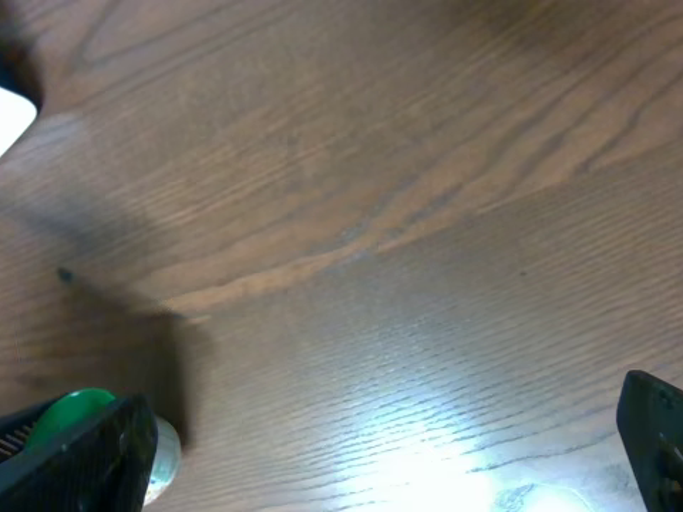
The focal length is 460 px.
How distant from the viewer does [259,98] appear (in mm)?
351

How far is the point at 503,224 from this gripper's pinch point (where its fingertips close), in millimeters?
233

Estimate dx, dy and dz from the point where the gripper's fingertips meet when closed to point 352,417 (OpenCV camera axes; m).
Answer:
(0.002, 0.082, 0.239)

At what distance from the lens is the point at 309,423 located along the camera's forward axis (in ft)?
1.130

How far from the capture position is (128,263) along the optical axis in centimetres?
39.2

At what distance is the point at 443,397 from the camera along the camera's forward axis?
0.312 m

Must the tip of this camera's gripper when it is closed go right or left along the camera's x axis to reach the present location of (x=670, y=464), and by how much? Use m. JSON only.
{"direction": "right", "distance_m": 0.052}

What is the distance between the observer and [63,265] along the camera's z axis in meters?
0.413

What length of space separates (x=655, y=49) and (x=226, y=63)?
0.295 metres

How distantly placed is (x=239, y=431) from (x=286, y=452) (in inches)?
1.62

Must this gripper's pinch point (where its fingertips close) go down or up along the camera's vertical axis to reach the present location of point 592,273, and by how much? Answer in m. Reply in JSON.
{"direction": "up", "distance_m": 0.023}

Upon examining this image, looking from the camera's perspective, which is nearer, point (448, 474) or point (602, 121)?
point (602, 121)

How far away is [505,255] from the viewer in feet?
0.975

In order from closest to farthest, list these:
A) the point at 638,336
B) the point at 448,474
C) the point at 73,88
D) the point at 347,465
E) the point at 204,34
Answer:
1. the point at 638,336
2. the point at 448,474
3. the point at 347,465
4. the point at 204,34
5. the point at 73,88

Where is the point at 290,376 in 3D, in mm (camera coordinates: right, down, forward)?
(-37, 90, 348)

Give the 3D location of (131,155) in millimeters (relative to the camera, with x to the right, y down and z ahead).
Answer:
(-171, -82, 388)

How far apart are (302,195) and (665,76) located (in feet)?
0.810

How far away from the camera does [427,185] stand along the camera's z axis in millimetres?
313

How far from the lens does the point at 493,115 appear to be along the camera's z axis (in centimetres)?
29.8

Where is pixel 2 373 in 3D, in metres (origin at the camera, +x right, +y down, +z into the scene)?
(-0.306, 0.106, 0.438)

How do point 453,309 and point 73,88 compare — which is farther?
point 73,88

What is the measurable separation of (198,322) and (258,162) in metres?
0.133

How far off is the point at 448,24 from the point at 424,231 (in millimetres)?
140

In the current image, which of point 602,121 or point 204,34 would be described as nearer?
point 602,121

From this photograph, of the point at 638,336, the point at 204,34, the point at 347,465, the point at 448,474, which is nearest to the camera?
the point at 638,336

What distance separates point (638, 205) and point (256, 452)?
0.320 metres

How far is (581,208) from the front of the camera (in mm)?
282
